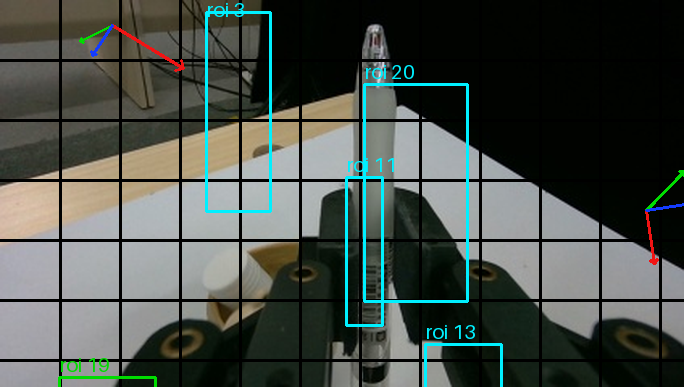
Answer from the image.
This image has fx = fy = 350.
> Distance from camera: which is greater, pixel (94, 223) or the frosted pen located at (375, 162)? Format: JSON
{"answer": "pixel (94, 223)"}
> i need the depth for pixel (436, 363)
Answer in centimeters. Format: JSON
{"answer_cm": 25.7}
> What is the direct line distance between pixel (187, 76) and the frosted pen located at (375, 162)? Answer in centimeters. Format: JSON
{"answer_cm": 211.5}
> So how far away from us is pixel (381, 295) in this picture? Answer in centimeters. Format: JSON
{"answer_cm": 8.6}
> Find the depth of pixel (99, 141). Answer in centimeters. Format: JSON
{"answer_cm": 138.5}
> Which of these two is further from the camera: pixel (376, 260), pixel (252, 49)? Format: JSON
{"answer": "pixel (252, 49)"}
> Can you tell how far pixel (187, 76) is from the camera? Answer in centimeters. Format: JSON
{"answer_cm": 191.0}
